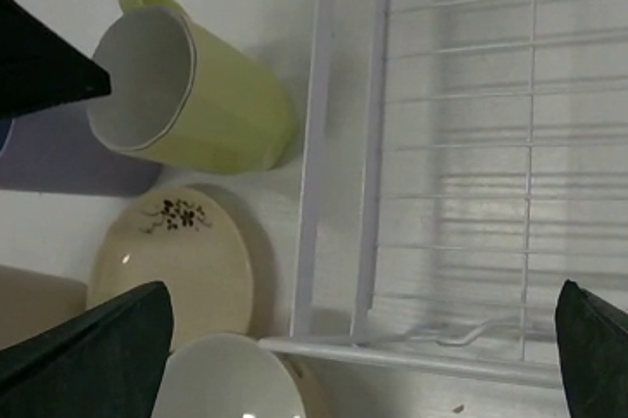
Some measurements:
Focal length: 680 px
(1) Does the mug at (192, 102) measure wider than 10 centimeters?
a. No
b. Yes
Solution: a.
(2) Someone wants to drag the mug to the lavender tumbler. Do they drag it right or left in the picture?
a. left
b. right
Solution: a.
(3) Moving the lavender tumbler horizontally to reach the cream plate at (176, 237): right or left?
a. left
b. right
Solution: b.
(4) To head to the lavender tumbler, should the cream plate at (176, 237) move down or up in the image?
a. down
b. up
Solution: b.
